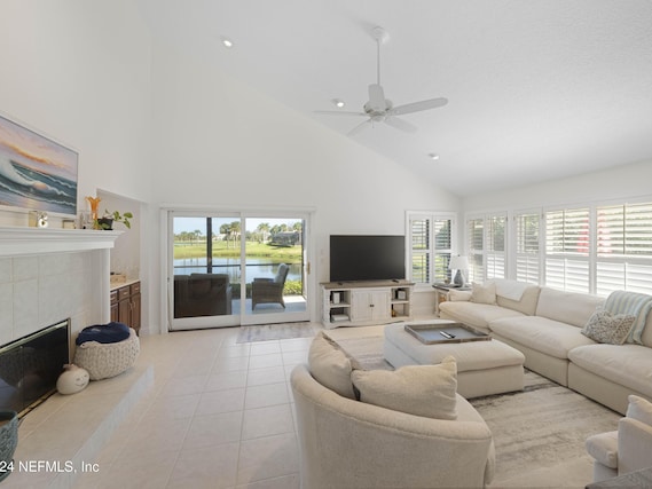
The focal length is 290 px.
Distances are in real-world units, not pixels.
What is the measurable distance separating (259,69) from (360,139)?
190cm

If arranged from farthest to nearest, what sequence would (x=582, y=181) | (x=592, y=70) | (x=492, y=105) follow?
(x=582, y=181) > (x=492, y=105) > (x=592, y=70)

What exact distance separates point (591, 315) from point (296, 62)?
4575 millimetres

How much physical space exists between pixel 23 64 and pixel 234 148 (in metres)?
2.79

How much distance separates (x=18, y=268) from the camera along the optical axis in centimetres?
232

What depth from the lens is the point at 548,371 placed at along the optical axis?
9.63 ft

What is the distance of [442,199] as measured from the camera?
583cm

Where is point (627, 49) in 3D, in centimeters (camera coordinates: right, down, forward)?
(218, -140, 201)

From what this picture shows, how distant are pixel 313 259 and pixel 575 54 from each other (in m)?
4.12

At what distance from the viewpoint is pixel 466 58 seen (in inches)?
103

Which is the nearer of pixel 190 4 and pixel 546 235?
pixel 190 4

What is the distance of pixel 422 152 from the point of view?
4.71m

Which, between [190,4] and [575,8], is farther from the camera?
[190,4]

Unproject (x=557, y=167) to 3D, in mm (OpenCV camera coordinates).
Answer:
(3130, -1034, 3801)

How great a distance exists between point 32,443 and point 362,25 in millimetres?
4050

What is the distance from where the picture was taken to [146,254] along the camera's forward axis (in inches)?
182

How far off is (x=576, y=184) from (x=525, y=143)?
108 cm

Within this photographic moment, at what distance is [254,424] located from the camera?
242cm

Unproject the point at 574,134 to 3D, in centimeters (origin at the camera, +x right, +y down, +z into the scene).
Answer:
(272, -120, 307)

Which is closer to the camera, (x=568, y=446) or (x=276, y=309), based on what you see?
(x=568, y=446)

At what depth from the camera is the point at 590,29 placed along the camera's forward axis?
1.97 m

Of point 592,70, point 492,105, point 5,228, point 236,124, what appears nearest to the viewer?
point 5,228

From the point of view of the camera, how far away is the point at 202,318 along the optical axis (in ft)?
16.3
